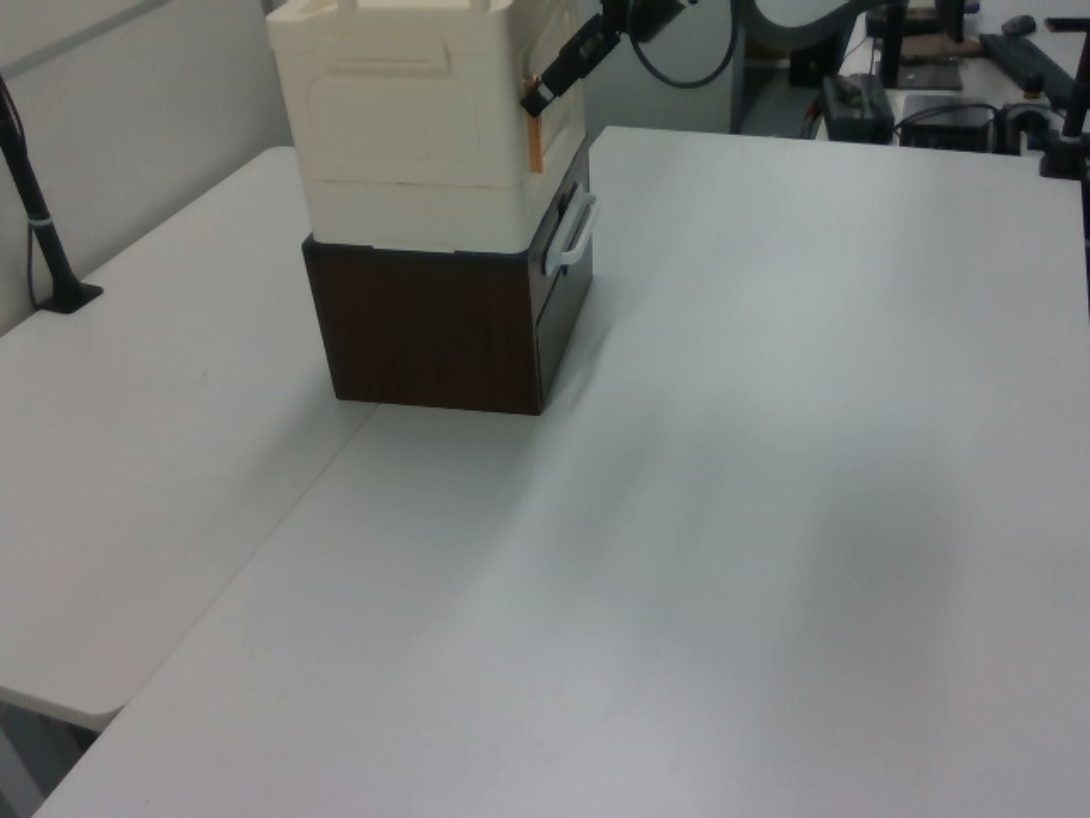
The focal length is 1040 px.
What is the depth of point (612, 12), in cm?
94.4
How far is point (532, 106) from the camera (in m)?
1.02
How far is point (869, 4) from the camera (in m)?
0.80
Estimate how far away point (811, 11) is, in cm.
80.3
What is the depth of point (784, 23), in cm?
81.4
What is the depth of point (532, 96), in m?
1.01
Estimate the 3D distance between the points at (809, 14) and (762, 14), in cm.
3.7
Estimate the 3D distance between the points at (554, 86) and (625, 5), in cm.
9.8
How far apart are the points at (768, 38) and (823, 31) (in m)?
0.04
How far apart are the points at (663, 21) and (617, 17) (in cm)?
4.3
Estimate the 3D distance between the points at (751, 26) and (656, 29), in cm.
14.3
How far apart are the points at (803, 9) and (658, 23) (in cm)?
18.1
